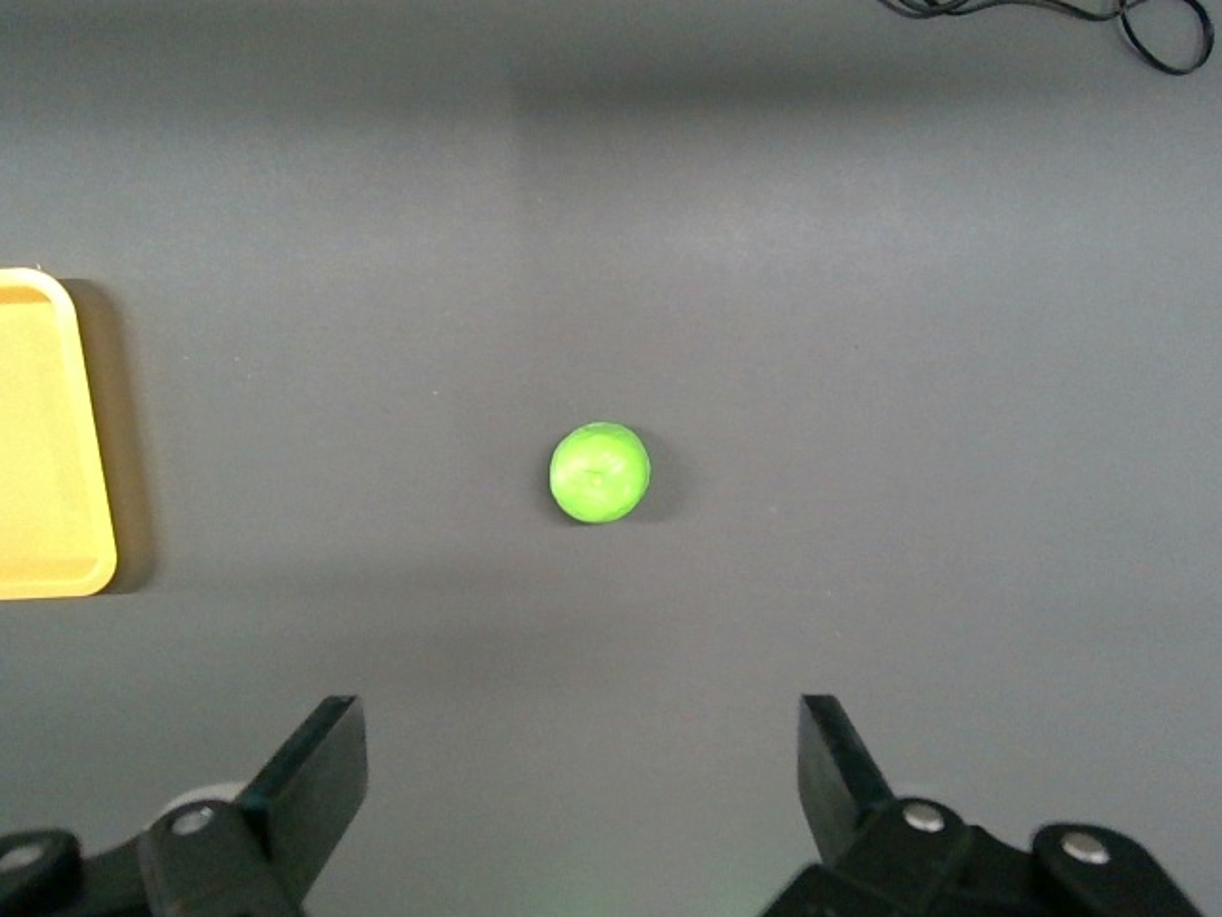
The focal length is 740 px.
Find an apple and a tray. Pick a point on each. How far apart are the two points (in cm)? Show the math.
Apple: at (602, 472), depth ≈ 53.9 cm
Tray: at (58, 461), depth ≈ 61.9 cm
Difference in the image plane ≈ 46.2 cm
Depth difference = 61.9 - 53.9 = 8.0 cm
Straight-line distance = √(difference in the image plane² + depth difference²) = √(46.2² + 8.0²) = 46.9 cm
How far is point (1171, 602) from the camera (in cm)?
61.7
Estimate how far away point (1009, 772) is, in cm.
64.6
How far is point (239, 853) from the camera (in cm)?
9.8
